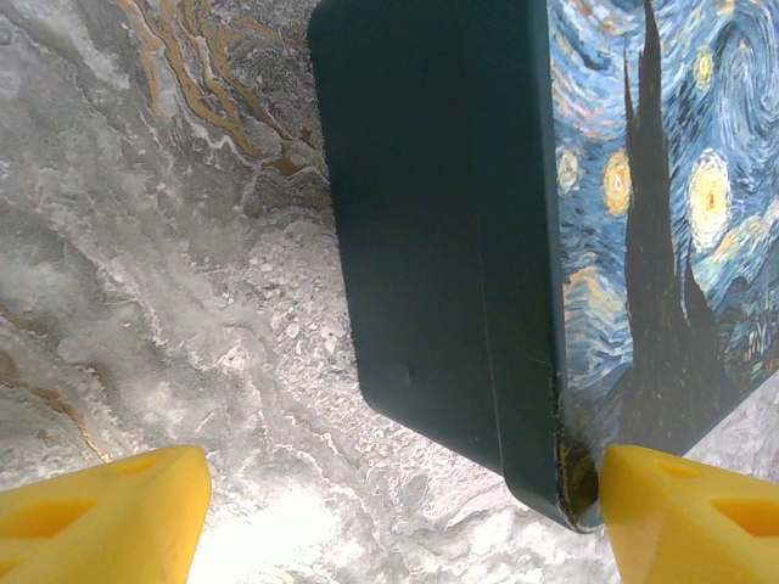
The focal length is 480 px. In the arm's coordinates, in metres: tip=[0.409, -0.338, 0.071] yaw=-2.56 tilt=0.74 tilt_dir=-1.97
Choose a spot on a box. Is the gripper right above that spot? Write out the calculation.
Box: pixel (438, 243)
Going straight down, the gripper lands at: (290, 407)
Gap right in the picture ≈ 0.012 m
Gap up in the picture ≈ 0.045 m
Picture right, in the arm's axes = (cos(yaw), sin(yaw)) = (cos(-2.56), sin(-2.56)) = (-0.836, -0.549)
Picture up, in the arm's axes = (-sin(yaw), cos(yaw)) = (0.549, -0.836)
Move = gap right * picture right + gap up * picture up = 0.012 * (-0.836, -0.549) + 0.045 * (0.549, -0.836) = (0.015, -0.044) m
Target = tip + move = (0.409, -0.338) + (0.015, -0.044) = (0.424, -0.382) m
Distance to move = sqrt(0.015^2 + (-0.044)^2) = 0.046 m
Lined up (within 0.02 m)? 0.046 >= 0.02, so no
